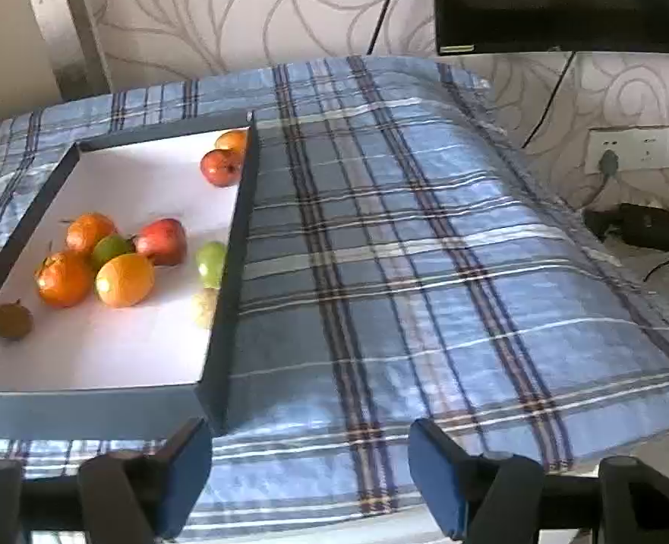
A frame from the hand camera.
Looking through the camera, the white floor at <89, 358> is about 32 centimeters away.
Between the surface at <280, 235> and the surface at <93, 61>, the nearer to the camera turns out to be the surface at <280, 235>.
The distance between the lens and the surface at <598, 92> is 81 centimeters.
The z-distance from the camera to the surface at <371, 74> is 58 centimeters.
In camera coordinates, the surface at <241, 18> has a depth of 70 centimeters.
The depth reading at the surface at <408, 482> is 24 centimeters.
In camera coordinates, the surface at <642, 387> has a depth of 26 centimeters.
